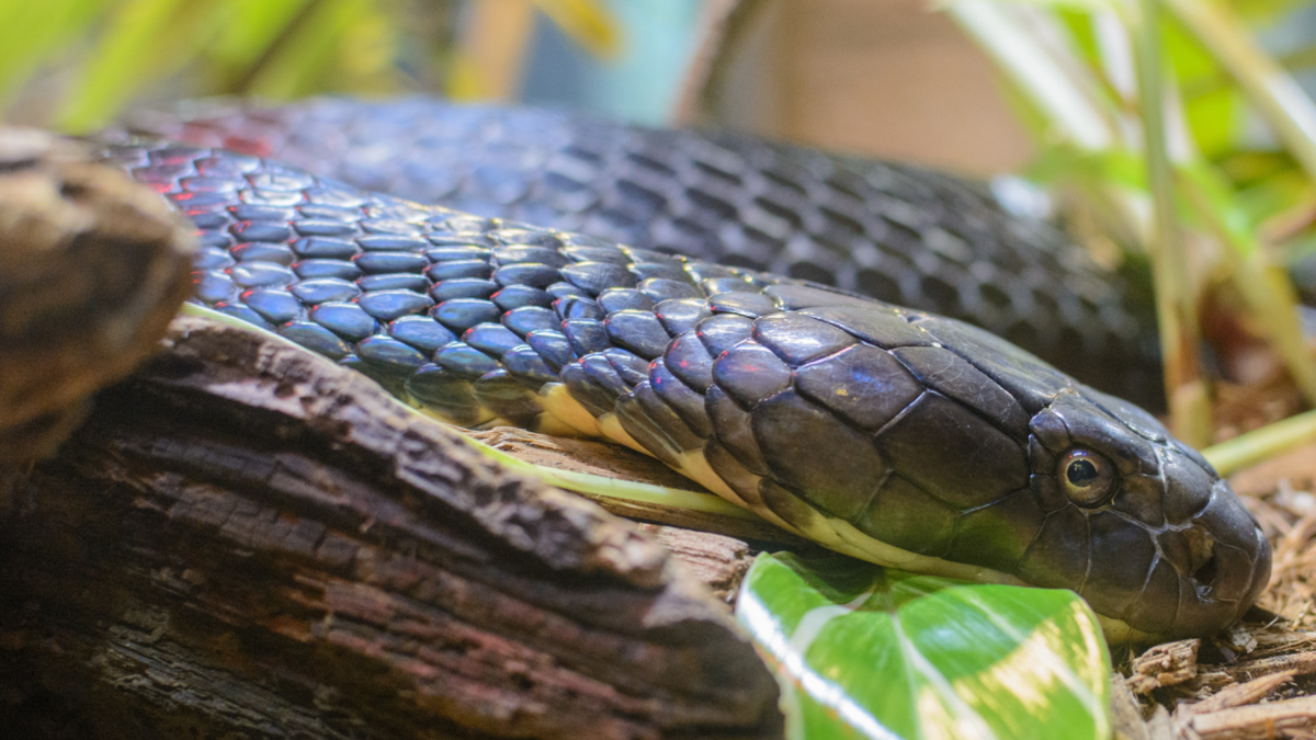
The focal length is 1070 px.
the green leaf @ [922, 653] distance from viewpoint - 0.122 m
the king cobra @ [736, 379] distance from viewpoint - 0.145 m
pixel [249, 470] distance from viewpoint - 0.124 m
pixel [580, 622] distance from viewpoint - 0.113 m
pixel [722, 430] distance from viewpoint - 0.144 m
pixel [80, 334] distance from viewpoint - 0.098 m
